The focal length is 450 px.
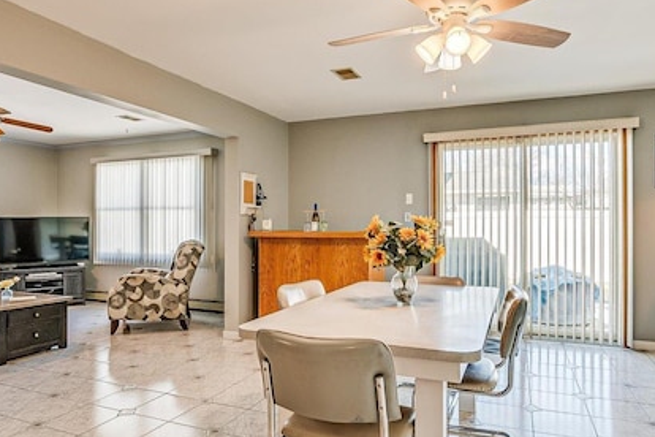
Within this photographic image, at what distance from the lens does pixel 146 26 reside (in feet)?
10.0

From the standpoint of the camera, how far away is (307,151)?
588cm

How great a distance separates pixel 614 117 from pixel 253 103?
12.4 feet

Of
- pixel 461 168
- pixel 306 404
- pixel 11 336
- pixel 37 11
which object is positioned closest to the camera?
pixel 306 404

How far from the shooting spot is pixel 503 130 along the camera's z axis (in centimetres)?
479

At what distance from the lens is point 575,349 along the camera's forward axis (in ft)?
14.3

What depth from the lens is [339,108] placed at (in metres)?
5.26

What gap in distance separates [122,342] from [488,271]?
4.03 m

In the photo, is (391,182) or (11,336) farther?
(391,182)

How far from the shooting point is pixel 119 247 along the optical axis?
7.21m

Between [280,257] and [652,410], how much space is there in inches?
140

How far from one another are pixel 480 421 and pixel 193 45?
329cm

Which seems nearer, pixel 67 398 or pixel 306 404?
pixel 306 404

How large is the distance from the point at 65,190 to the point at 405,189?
19.2 ft

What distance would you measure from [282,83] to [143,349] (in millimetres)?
3006

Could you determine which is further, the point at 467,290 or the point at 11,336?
the point at 11,336

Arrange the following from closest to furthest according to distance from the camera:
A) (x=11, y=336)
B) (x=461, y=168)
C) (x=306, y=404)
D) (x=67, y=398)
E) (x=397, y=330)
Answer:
(x=306, y=404), (x=397, y=330), (x=67, y=398), (x=11, y=336), (x=461, y=168)

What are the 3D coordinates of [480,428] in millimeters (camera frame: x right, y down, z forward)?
(941, 1285, 2735)

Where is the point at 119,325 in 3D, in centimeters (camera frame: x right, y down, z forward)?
(-255, 131, 567)

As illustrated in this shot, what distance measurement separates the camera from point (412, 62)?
372cm

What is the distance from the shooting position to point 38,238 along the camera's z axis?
6954 millimetres

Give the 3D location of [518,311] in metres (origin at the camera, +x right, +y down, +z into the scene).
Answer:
(0.94, 0.45, 2.17)

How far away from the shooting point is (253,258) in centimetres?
525
